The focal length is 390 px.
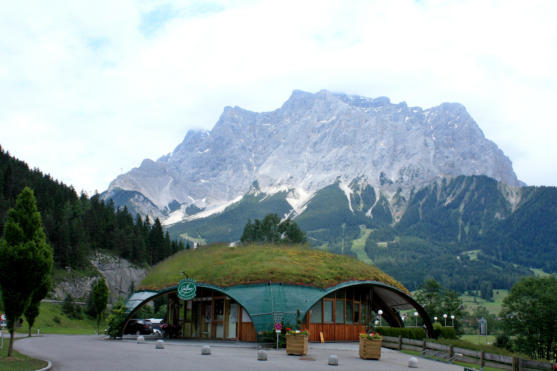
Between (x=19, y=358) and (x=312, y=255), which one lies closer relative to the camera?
(x=19, y=358)

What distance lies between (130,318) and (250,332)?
10239 mm

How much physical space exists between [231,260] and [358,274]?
30.1 feet

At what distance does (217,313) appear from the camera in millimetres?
26500

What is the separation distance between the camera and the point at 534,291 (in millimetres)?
55688

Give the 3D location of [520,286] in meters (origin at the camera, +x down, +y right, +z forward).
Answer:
(15.00, 35.95, 58.06)

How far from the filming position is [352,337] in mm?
28109

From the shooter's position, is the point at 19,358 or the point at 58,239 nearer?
the point at 19,358

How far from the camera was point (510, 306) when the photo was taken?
186 ft

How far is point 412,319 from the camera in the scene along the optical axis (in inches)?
2928

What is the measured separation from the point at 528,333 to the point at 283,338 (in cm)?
4679

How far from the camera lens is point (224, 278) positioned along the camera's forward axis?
25.7 m

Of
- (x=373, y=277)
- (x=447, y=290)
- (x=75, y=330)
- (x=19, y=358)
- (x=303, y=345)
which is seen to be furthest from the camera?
(x=447, y=290)

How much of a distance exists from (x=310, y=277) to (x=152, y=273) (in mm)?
14227

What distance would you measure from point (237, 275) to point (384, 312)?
1601cm

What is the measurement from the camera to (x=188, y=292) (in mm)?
25484

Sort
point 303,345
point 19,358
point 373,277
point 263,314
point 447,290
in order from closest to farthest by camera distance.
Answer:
point 19,358, point 303,345, point 263,314, point 373,277, point 447,290

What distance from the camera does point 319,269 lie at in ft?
90.1

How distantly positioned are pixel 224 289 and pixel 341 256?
1134 cm

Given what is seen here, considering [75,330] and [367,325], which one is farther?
[75,330]

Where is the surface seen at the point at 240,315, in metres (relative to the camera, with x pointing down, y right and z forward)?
(8.42, -2.43, 25.20)

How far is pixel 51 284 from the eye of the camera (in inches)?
858

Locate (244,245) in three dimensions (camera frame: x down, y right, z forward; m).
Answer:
(5.08, -2.88, 32.91)
